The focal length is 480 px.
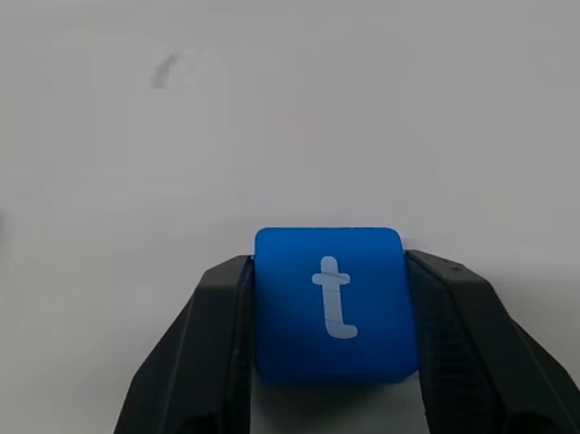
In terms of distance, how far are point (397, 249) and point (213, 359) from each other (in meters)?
0.049

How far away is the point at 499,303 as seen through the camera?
72mm

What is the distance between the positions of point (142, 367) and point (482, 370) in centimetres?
4.5

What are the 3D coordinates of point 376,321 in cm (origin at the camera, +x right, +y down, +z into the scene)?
(1.6, 2.0, 9.2)

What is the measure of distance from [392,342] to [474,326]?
0.025 metres

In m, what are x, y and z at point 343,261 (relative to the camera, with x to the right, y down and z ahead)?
(0.011, 0.009, 0.098)

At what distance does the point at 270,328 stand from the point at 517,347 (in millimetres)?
43

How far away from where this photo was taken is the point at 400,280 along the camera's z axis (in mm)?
96

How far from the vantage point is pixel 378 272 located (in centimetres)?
9.7

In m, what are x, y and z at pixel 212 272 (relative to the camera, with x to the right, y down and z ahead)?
(-0.014, 0.010, 0.086)

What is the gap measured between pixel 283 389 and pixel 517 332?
0.055 m

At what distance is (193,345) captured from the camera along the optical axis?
0.217 feet

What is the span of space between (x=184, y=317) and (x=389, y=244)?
0.047 meters

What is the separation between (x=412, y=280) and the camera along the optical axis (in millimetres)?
92

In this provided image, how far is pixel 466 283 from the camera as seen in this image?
0.076 metres

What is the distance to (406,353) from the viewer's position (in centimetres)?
9.0

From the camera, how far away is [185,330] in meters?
0.069

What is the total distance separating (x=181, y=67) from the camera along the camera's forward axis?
140 millimetres
